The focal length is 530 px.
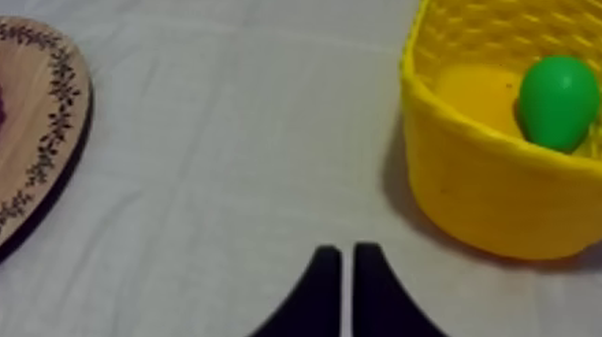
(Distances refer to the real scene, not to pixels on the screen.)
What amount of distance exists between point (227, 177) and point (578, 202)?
21.0cm

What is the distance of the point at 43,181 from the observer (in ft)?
1.01

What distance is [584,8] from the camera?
1.189ft

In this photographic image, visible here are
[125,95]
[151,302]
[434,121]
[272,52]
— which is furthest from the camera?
[272,52]

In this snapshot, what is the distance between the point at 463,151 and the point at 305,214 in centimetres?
11.3

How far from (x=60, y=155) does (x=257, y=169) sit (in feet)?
0.43

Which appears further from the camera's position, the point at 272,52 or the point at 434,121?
the point at 272,52

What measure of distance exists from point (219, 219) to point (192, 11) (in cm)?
22.7

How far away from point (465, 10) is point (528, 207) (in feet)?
0.65

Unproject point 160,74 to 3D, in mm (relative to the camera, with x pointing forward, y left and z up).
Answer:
(401, 110, 72)

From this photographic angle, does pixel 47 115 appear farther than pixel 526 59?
No

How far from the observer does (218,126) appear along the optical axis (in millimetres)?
367

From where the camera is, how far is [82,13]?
1.487 ft

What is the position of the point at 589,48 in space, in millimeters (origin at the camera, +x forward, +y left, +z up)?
(375, -230, 96)

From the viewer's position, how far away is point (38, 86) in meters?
0.37

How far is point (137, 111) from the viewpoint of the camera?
374mm

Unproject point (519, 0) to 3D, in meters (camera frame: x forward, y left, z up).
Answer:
(0.381, -0.171, 0.133)

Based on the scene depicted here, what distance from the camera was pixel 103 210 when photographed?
0.32 m

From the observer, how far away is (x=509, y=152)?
0.23 m

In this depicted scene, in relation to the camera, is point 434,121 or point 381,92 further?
point 381,92

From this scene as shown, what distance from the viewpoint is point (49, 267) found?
0.936 feet

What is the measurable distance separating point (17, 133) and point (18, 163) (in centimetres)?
3.3

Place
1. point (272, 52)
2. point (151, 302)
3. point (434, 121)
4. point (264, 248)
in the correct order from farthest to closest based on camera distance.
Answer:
point (272, 52), point (264, 248), point (151, 302), point (434, 121)
